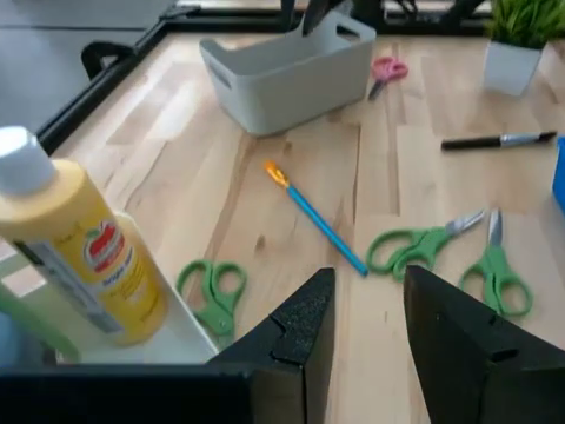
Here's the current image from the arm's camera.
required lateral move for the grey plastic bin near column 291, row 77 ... left
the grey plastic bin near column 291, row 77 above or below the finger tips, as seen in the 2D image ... above
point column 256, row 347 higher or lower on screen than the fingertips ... lower
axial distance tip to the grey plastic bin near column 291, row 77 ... 34.9 centimeters
